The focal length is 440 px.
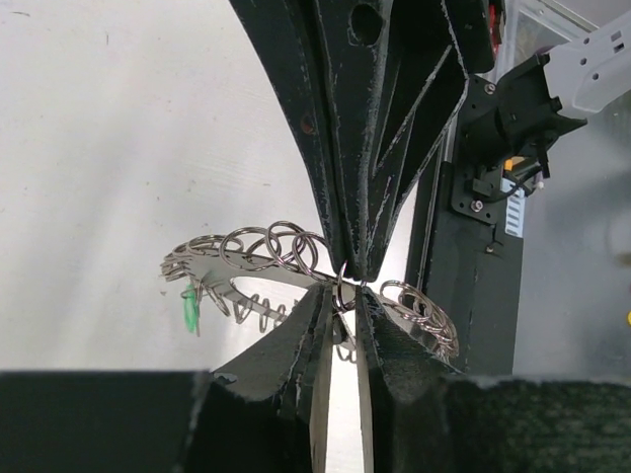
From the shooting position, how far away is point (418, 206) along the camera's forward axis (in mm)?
503

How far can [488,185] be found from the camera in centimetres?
52.5

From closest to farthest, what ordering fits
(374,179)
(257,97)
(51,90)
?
(374,179)
(51,90)
(257,97)

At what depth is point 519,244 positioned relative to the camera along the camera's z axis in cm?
53.5

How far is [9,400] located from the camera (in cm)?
3.4

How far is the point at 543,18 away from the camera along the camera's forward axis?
648 mm

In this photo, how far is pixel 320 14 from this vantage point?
111 mm

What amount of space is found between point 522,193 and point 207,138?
396mm

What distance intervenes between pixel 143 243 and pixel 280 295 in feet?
0.42

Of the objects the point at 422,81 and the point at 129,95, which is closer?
the point at 422,81

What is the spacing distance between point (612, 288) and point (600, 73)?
33.4 centimetres

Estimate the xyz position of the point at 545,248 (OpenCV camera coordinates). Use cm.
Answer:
(30.0, 1.6, 55.1)

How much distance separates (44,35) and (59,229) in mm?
178

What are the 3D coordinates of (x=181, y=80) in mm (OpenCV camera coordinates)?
(-129, -151, 438)

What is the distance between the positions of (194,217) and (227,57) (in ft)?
0.57

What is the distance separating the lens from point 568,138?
2.006 feet

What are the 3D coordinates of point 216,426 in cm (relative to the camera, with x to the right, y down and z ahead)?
(-0.7, 1.4, 3.2)

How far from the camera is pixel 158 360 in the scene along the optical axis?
14.90 inches

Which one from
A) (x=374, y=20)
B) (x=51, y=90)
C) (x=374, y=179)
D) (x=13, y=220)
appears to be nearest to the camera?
(x=374, y=20)

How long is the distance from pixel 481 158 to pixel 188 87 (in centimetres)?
34.1

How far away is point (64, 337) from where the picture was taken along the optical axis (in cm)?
36.1

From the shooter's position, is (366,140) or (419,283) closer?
(366,140)

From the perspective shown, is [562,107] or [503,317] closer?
[562,107]
